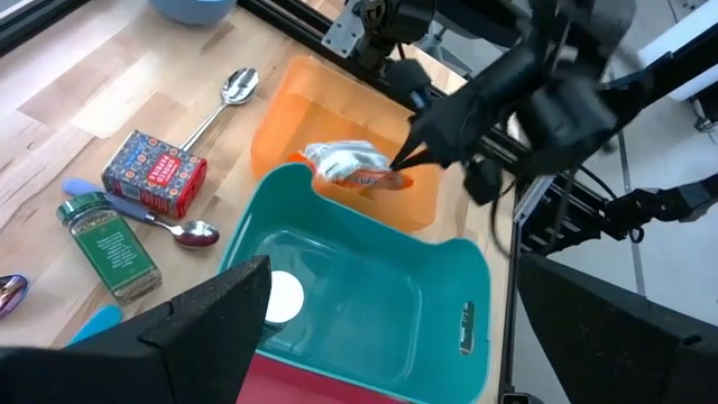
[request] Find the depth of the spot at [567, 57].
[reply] 313 millimetres, roughly.
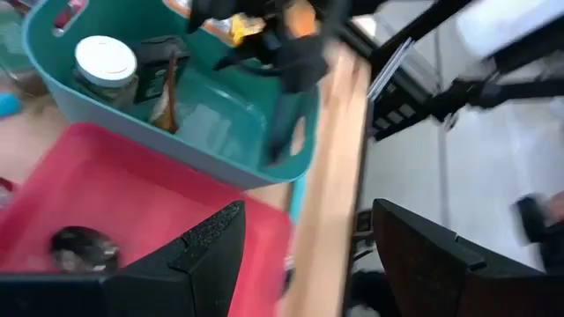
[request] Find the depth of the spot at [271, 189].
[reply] 425 millimetres, roughly.
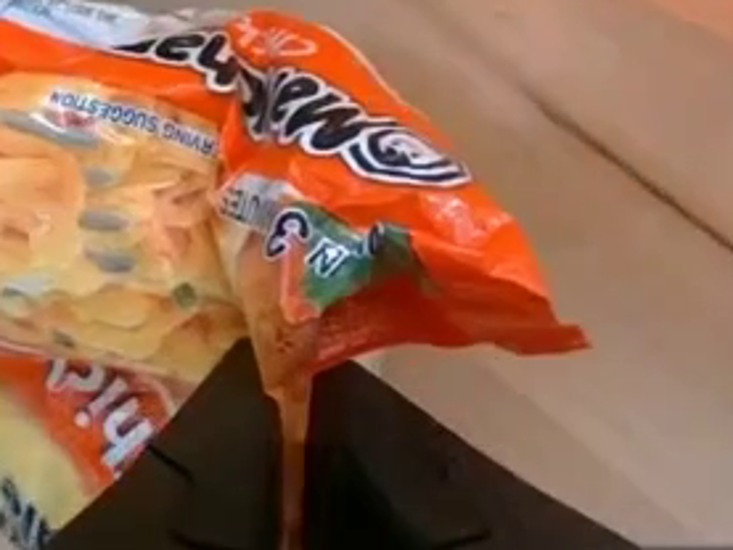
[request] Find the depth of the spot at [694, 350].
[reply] 147 millimetres, roughly.
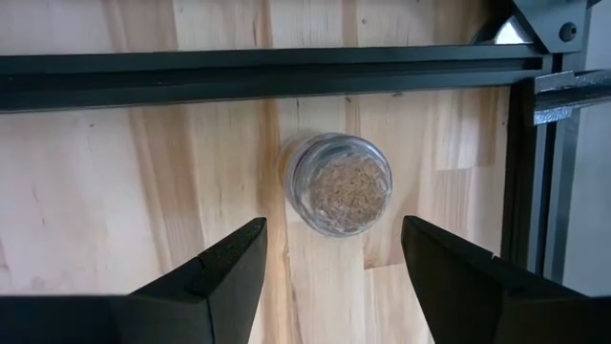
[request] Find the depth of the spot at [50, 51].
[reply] 132 millimetres, roughly.
